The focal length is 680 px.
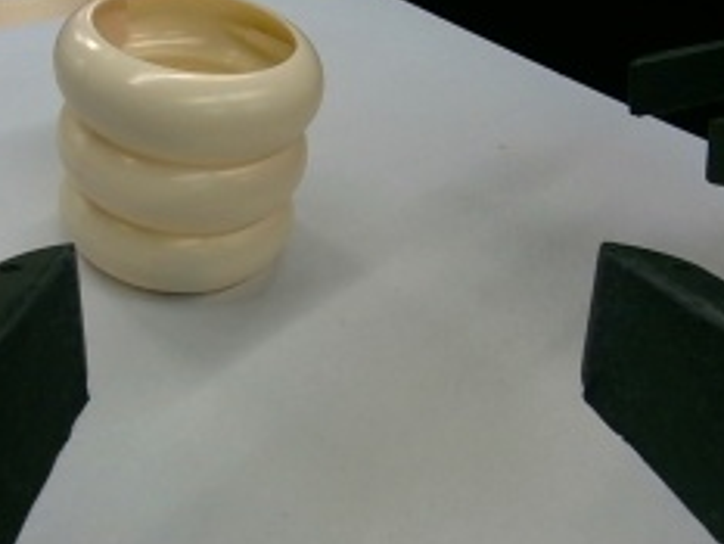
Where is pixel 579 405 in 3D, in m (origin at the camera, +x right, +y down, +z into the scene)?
(0.088, 0.055, 0.294)

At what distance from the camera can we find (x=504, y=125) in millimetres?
478

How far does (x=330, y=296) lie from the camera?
304 mm

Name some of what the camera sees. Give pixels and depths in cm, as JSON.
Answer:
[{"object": "white table", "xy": [433, 374], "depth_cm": 28.5}]

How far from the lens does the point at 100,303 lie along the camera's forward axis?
0.870ft

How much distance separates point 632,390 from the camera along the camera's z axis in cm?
9.6

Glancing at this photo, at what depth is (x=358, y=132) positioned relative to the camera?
16.59 inches

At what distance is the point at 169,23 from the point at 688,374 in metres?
0.26

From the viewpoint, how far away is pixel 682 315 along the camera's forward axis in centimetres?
8.7

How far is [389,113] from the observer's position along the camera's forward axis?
1.482 ft

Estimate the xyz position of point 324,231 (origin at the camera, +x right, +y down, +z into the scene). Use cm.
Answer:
(-2.0, -2.0, 33.7)

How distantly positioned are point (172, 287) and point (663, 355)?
209 mm

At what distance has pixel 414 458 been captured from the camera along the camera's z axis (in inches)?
9.89

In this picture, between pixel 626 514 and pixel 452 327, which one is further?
pixel 452 327

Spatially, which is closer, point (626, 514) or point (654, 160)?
point (626, 514)

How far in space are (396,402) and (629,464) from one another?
92 mm

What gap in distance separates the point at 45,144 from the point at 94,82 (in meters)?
0.14

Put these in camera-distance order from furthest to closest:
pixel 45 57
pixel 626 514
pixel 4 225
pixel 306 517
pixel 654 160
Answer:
pixel 654 160 → pixel 45 57 → pixel 4 225 → pixel 626 514 → pixel 306 517
